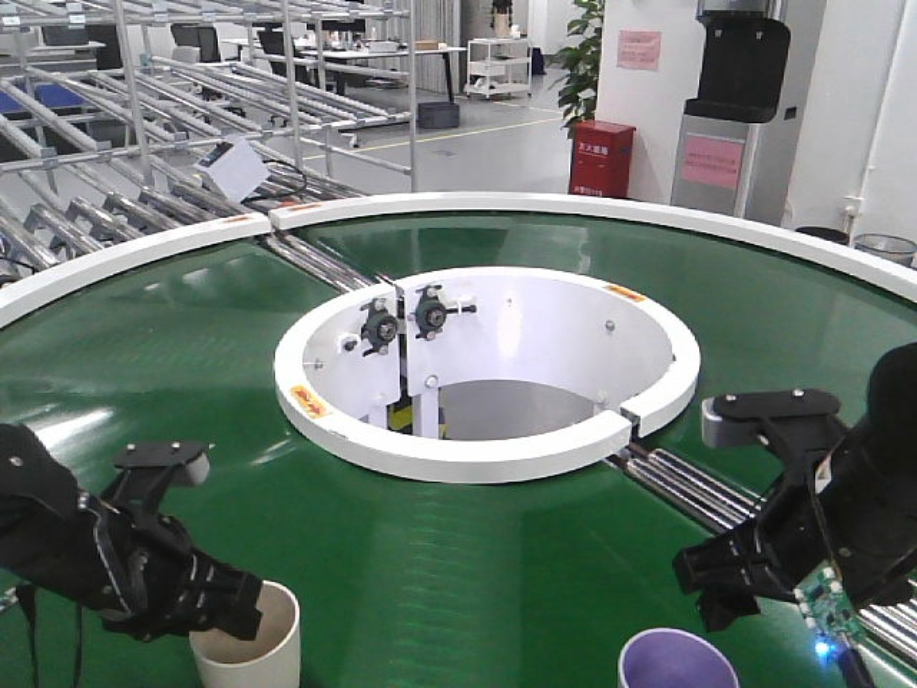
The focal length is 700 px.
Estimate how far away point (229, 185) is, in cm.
203.5
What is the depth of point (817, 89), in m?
3.320
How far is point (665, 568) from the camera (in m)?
0.714
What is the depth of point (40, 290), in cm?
125.7
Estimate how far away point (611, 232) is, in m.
1.741
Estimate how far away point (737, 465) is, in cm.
87.4
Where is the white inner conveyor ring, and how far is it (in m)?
(464, 374), 1.405 m
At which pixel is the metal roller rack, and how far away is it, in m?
(138, 122), 2.273 m
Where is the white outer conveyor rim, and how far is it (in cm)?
(22, 293), 123.6 cm
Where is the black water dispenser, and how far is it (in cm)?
(719, 151), 332.0 cm
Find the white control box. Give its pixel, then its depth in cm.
(234, 171), 203.4 cm
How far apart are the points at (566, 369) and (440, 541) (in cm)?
67.4
